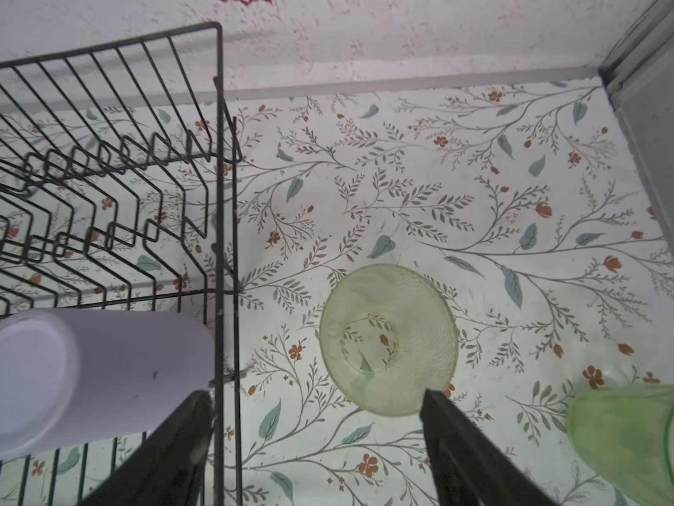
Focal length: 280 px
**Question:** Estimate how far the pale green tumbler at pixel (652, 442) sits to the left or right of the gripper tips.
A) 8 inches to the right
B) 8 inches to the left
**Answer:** A

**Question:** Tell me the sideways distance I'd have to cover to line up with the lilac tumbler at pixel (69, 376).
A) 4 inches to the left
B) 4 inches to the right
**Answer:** A

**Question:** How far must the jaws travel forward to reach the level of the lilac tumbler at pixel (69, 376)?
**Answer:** 1 inch

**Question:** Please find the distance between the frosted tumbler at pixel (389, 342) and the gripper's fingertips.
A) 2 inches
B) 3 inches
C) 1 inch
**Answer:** B

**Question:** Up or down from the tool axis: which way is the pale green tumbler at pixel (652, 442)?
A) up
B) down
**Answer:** B

